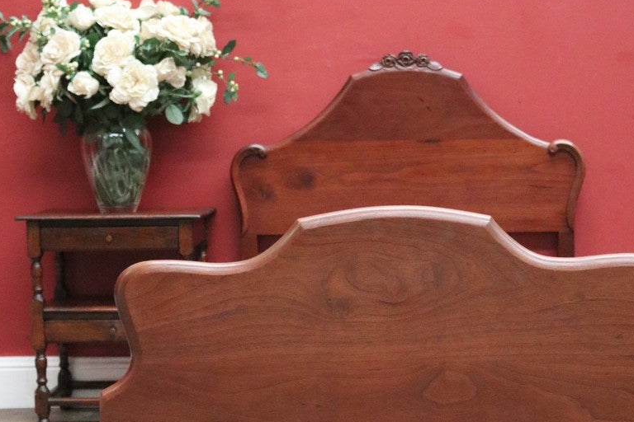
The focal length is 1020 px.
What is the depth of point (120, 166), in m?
3.17
